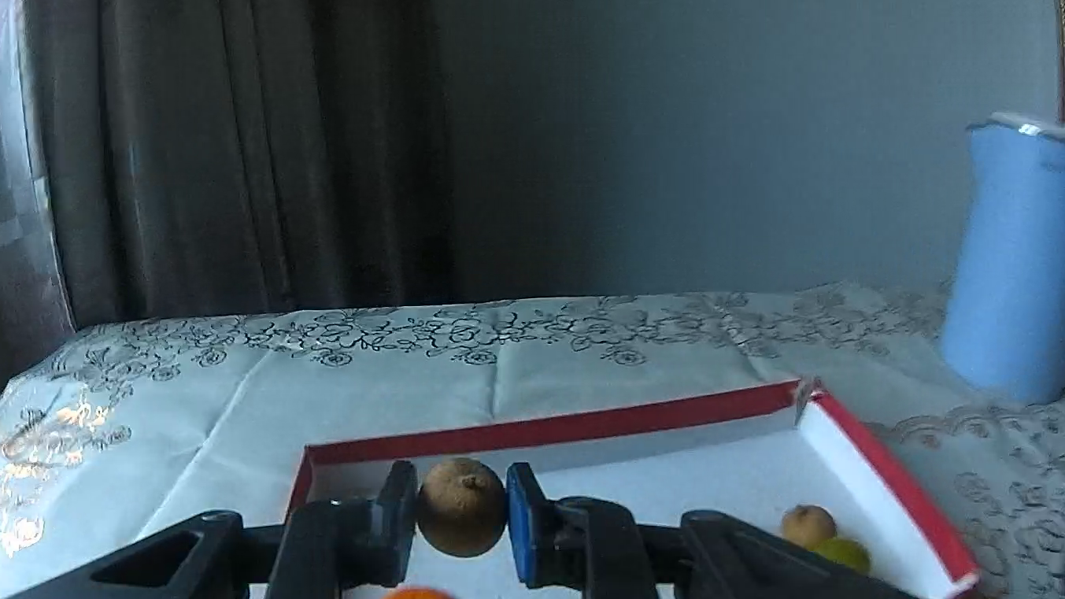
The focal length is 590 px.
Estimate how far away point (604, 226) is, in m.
1.134
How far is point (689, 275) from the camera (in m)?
1.092
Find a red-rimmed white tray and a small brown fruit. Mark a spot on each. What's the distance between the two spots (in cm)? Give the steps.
Red-rimmed white tray: pixel (753, 452), depth ≈ 32.5 cm
Small brown fruit: pixel (460, 495), depth ≈ 12.1 cm
Difference across the image ≈ 18.3 cm
Depth difference = 32.5 − 12.1 = 20.4 cm
Total distance = √(difference across the image² + depth difference²) = √(18.3² + 20.4²) = 27.4 cm
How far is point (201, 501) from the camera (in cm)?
32.2
